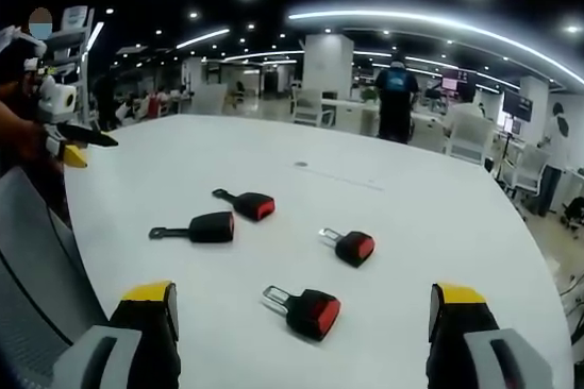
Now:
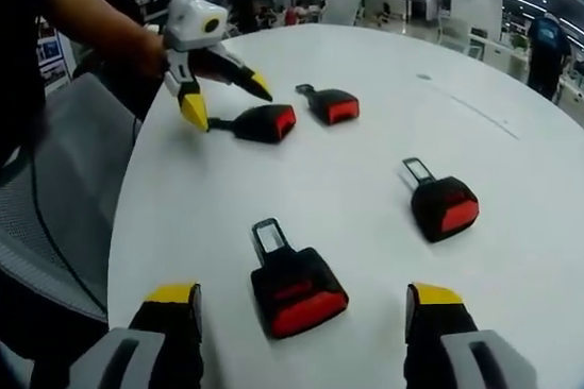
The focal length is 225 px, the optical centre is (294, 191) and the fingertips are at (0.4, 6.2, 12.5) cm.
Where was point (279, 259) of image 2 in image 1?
[296, 301]
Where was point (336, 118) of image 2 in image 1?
[262, 215]
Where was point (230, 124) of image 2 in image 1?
[183, 233]
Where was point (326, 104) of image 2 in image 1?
[252, 206]
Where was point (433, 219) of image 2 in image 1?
[353, 254]
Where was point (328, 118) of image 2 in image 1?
[256, 216]
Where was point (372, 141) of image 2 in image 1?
[291, 225]
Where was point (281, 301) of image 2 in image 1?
[315, 316]
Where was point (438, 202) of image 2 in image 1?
[352, 245]
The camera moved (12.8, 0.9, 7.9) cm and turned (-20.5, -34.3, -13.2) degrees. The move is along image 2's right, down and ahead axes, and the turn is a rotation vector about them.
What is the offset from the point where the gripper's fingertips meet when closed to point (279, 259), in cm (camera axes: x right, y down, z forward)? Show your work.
In image 1: (296, 301)
Lens distortion: small
Corrected for the turn = (296, 301) rotated by (20.5, 34.3, 13.2) degrees = (421, 235)
Disparity in x = 421 - 279 = 142 px
Pixels from centre = 421 - 294 = 127 px
Depth = (focal length × move right - pixels from centre × move ahead) / disparity = (225 × 12.8 - 127 × 7.9) / 142 = (2880 - 1003.3) / 142 = 1876.7 / 142 = 13.2 cm
Right of the camera ≈ -0.9 cm
Down from the camera ≈ 4.2 cm
Offset = (right, down, depth) - fingertips = (-0.9, 4.2, 13.2) - (0.4, 6.2, 12.5) = (-1.3, -2.0, 0.7) cm
Between the fingers? no
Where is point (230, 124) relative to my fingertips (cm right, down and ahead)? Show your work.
In image 1: (183, 233)
Lens distortion: too large to triangulate
Depth by eye ≈ 31.0 cm
Right of the camera ≈ -9.4 cm
Down from the camera ≈ -9.7 cm
Offset = (right, down, depth) - fingertips = (-9.4, -9.7, 31.0) - (0.4, 6.2, 12.5) = (-9.8, -15.9, 18.5) cm
Between the fingers? no
